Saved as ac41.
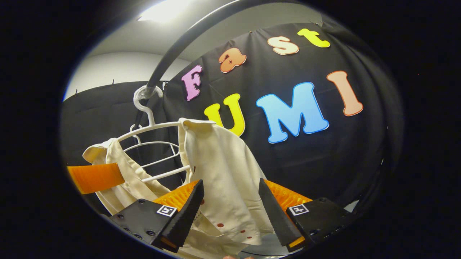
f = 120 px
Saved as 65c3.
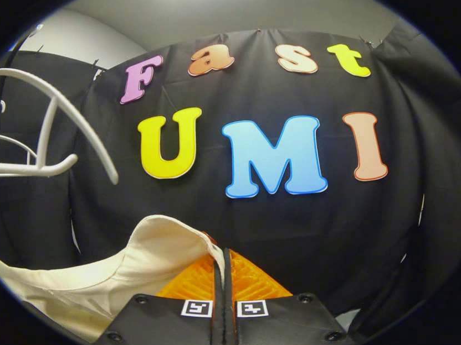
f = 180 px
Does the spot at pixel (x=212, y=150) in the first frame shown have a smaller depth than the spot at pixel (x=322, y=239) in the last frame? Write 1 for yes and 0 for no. 1
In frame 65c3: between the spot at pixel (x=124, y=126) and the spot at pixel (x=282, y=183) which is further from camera spot at pixel (x=124, y=126)
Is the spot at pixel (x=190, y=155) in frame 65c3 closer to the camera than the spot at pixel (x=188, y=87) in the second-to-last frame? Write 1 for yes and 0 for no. 1
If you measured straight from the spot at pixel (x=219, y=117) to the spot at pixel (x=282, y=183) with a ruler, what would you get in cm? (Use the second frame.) 35.7
